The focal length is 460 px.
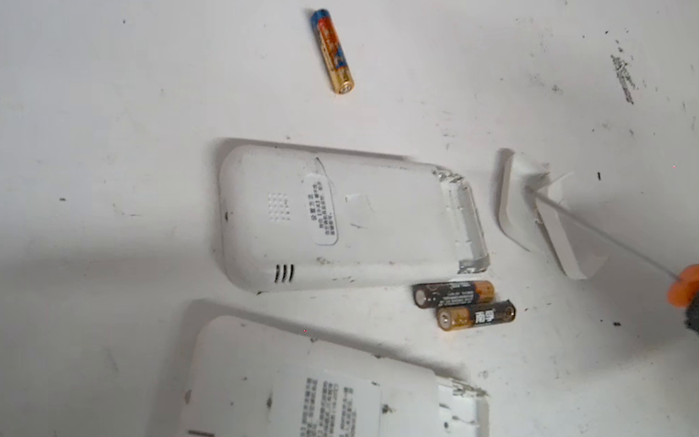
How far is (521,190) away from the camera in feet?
0.924

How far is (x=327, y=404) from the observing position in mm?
160

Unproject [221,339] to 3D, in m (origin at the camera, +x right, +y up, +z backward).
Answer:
(-0.043, -0.038, -0.151)

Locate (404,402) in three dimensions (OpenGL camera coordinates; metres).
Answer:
(0.020, -0.064, -0.176)

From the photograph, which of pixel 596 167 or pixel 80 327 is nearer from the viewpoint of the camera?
pixel 80 327

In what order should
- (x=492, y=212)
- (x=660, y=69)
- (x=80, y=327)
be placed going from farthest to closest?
(x=660, y=69) → (x=492, y=212) → (x=80, y=327)

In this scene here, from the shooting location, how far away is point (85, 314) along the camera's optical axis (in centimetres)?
14.5

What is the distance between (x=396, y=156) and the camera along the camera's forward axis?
243mm

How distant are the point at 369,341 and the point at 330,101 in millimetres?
110

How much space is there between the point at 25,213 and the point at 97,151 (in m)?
0.032

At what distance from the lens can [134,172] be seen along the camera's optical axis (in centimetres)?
16.8

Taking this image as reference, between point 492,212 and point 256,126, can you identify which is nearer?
point 256,126

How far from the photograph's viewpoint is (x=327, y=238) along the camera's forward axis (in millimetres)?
184

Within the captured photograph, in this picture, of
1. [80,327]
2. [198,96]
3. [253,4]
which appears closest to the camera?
[80,327]

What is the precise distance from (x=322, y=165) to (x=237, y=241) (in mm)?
50

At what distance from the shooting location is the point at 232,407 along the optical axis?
0.143m

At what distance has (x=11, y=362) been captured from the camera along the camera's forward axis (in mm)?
130

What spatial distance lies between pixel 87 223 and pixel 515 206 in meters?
0.220

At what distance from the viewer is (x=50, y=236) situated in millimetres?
146

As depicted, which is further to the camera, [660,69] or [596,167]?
[660,69]

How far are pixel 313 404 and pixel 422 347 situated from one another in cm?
7.0

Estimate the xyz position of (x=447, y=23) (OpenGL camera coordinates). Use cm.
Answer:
(6.2, 11.8, -30.8)

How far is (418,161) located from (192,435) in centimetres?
16.7
